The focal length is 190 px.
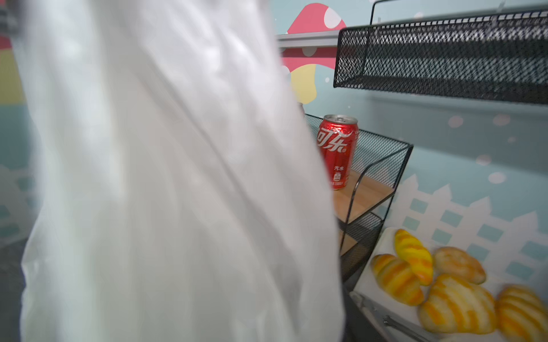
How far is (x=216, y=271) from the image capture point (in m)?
0.070

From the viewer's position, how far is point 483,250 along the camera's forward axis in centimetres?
40.0

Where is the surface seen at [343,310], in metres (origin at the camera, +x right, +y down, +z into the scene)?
(0.024, 0.045, 0.062)

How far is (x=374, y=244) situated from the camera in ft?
1.367

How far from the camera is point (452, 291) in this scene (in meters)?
0.320

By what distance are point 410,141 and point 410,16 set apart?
236 mm

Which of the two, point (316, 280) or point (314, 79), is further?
point (314, 79)

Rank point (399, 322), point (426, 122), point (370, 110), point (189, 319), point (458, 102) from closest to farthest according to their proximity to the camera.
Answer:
point (189, 319)
point (399, 322)
point (458, 102)
point (426, 122)
point (370, 110)

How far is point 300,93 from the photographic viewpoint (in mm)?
581

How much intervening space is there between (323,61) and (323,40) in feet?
0.190

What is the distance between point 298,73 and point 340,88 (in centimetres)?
13.8

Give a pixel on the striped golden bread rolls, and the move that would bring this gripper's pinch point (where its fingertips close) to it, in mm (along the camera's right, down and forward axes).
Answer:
(457, 304), offset (302, 162, 212)

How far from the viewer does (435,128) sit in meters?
0.401

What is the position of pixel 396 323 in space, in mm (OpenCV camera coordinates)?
(194, 229, 293)

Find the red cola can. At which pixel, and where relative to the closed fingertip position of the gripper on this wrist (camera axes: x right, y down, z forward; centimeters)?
(338, 150), offset (11.2, -6.9, 21.2)

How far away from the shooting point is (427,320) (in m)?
0.307

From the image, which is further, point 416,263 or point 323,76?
point 323,76

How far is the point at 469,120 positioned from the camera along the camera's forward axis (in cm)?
36.5

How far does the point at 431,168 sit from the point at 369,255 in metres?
0.226
